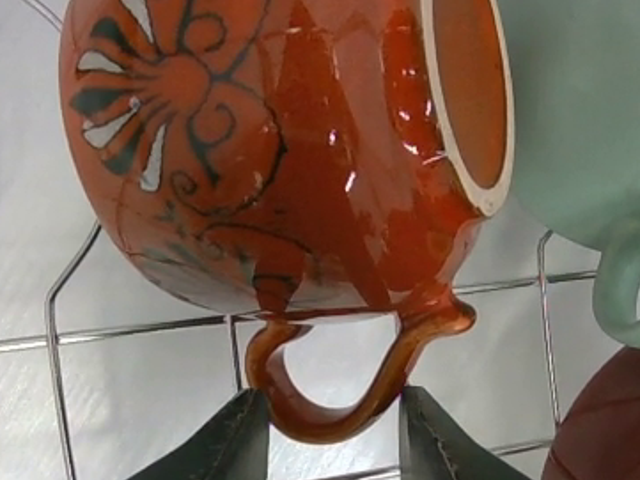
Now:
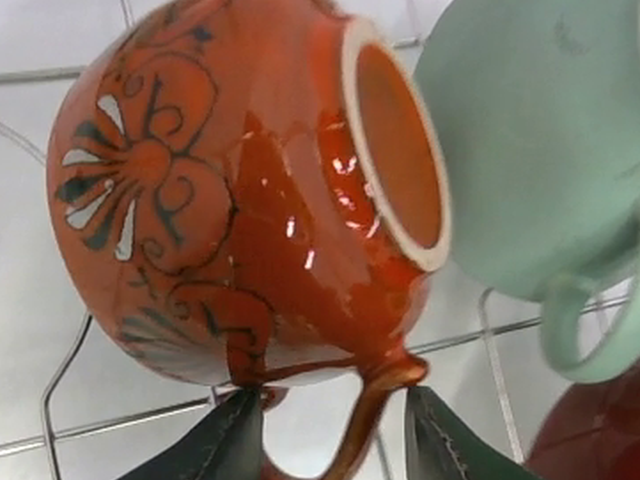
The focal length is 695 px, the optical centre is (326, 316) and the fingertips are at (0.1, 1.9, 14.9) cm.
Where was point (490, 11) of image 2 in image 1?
out of view
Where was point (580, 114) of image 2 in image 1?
out of view
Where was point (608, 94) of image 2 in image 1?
out of view
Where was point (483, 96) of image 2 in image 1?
[572, 0]
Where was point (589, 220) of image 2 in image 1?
out of view
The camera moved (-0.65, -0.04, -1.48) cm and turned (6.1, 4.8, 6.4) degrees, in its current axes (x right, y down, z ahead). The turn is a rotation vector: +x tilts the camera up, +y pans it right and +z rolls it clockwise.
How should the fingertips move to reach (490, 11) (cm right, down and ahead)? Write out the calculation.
Same point in image 1: out of view, so can't triangulate
Estimated depth: about 15.9 cm
Right of the camera = (x - centre x) * depth / focal length = (490 - 326) * 15.9 / 695 = 3.8 cm
Down from the camera = (y - centre y) * depth / focal length = (11 - 316) * 15.9 / 695 = -7.0 cm
Offset = (right, down, depth) - fingertips = (3.8, -7.0, 15.9) - (0.1, 1.9, 14.9) = (3.7, -8.9, 1.0) cm
Would the fingertips close on that exact spot? no
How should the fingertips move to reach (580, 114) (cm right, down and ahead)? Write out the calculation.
Same point in image 1: out of view, so can't triangulate
Estimated depth: about 14.0 cm
Right of the camera = (x - centre x) * depth / focal length = (580 - 326) * 14.0 / 695 = 5.1 cm
Down from the camera = (y - centre y) * depth / focal length = (114 - 316) * 14.0 / 695 = -4.1 cm
Offset = (right, down, depth) - fingertips = (5.1, -4.1, 14.0) - (0.1, 1.9, 14.9) = (5.0, -6.0, -0.9) cm
Would the fingertips close on that exact spot? no
